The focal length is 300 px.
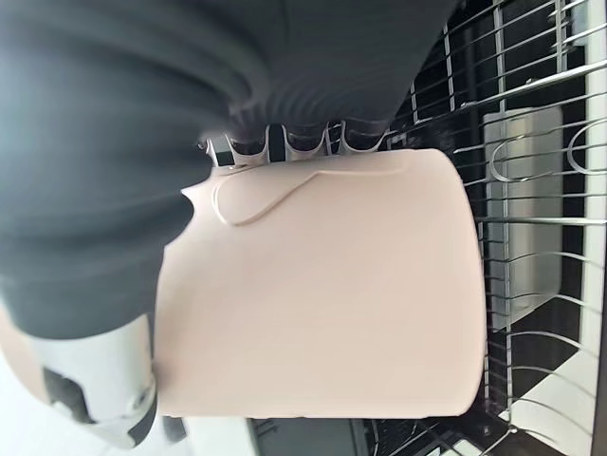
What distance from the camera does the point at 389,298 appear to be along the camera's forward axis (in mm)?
77

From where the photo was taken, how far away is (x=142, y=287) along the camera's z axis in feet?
0.19

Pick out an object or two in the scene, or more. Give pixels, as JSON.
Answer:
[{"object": "mug", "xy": [322, 294]}]

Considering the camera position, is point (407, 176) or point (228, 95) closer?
point (228, 95)

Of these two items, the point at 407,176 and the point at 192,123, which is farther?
the point at 407,176

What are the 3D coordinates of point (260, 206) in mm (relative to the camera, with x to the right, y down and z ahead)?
(-8, -10, 83)

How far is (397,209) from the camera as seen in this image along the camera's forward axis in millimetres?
80

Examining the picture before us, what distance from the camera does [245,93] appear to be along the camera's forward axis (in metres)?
0.06

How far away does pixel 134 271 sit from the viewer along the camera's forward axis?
0.06 metres

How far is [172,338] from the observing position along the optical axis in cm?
8.0

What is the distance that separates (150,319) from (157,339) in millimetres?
17

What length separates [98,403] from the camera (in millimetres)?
64

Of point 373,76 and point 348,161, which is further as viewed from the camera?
point 348,161

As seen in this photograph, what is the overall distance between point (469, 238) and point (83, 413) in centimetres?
9.9

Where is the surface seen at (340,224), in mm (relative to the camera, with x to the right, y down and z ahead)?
(14, -5, 81)

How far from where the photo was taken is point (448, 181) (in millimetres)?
81

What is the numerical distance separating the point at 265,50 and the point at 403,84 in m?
0.03

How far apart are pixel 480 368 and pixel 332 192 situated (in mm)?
59
